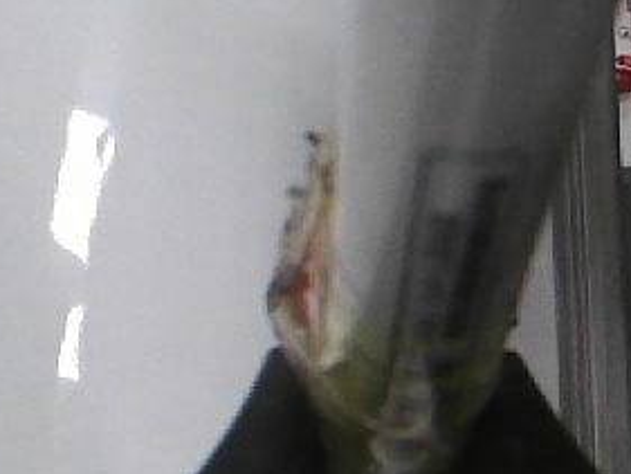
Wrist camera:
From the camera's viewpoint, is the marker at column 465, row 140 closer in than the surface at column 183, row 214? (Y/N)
Y
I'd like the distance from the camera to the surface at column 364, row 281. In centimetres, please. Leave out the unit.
9.2
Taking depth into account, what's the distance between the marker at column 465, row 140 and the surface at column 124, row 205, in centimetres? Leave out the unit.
18.1
